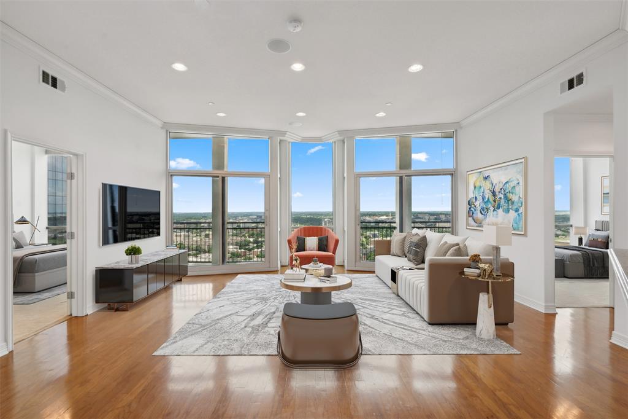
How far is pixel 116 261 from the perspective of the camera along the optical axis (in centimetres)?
458

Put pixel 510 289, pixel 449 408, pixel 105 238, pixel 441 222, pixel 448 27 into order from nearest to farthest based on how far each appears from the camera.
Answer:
pixel 449 408 → pixel 448 27 → pixel 510 289 → pixel 105 238 → pixel 441 222

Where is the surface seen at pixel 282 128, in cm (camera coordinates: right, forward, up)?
(-63, 653, 163)

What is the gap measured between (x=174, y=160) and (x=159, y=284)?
8.47 ft

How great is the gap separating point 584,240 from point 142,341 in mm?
8196

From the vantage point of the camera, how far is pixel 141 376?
8.14ft

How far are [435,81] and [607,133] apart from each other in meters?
2.46

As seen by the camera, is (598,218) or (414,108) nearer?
(414,108)

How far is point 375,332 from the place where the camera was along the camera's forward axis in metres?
3.33

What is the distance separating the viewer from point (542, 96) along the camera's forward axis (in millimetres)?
4125

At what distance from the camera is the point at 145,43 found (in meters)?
3.18

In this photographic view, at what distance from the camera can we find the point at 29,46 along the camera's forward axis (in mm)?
3133

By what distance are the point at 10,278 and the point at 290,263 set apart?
4.20 metres

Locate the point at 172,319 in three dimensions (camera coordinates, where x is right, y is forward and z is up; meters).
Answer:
(-1.66, 3.80, -1.28)

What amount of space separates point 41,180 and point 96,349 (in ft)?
20.4

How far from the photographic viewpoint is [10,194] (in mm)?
2957

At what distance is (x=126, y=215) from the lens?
15.7 ft

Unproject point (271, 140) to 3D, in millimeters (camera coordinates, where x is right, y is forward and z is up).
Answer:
(-899, 6871, 1442)

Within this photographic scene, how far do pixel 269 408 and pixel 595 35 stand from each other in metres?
4.28

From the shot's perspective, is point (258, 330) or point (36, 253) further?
point (36, 253)

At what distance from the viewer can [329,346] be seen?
101 inches

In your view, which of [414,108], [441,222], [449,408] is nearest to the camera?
[449,408]

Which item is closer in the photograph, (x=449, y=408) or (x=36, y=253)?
(x=449, y=408)
